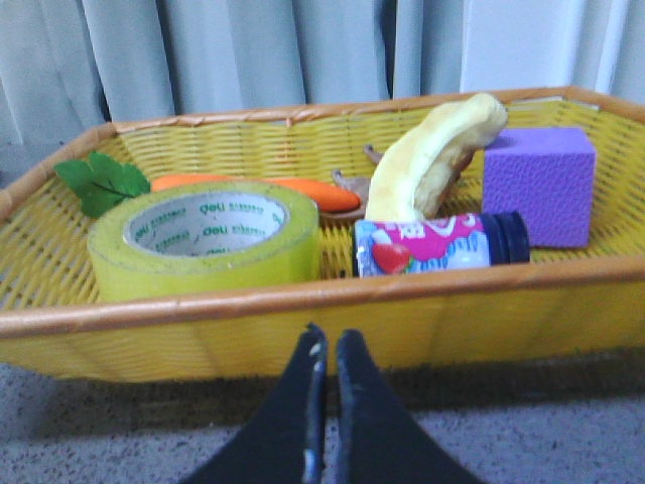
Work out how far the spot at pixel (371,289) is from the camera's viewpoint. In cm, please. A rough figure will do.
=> The camera is 16 centimetres from the spot at pixel (371,289).
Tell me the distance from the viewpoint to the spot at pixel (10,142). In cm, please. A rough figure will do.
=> 62 centimetres from the camera.
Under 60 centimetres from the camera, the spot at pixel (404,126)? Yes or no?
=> Yes.
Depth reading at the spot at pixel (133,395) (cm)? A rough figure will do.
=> The spot at pixel (133,395) sits about 22 centimetres away.
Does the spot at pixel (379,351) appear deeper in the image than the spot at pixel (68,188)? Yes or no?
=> No.
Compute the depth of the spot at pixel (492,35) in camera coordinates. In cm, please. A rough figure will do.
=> It's 54 centimetres away.
